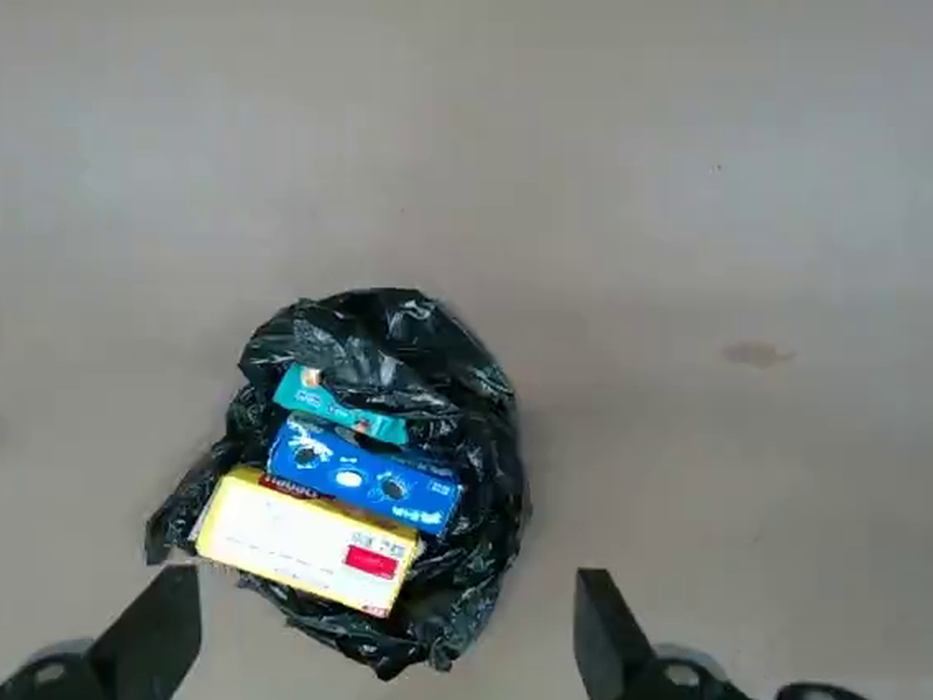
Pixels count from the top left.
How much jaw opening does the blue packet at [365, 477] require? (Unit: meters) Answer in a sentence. The real width of the blue packet at [365, 477] is roughly 0.056 m.
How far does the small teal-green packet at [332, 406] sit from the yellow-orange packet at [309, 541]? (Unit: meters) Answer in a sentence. The yellow-orange packet at [309, 541] and the small teal-green packet at [332, 406] sit about 0.156 m from each other.
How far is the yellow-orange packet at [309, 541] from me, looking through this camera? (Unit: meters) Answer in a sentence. Relative to the camera, the yellow-orange packet at [309, 541] sits at a depth of 0.629 m.
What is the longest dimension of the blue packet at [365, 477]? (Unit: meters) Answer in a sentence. End to end, the blue packet at [365, 477] spans about 0.177 m.
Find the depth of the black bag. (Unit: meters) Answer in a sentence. The distance from the camera to the black bag is 0.637 m.
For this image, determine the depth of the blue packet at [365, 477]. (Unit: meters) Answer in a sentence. The distance between the lens and the blue packet at [365, 477] is 0.591 m.
